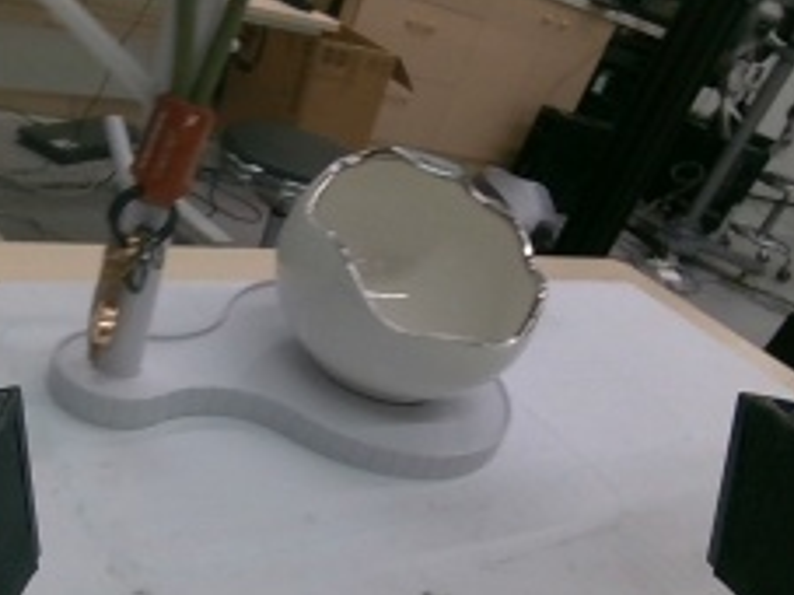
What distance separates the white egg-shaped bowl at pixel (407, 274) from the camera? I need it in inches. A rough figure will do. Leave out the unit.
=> 17
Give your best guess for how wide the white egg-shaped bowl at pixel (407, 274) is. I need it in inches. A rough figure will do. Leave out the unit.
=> 5
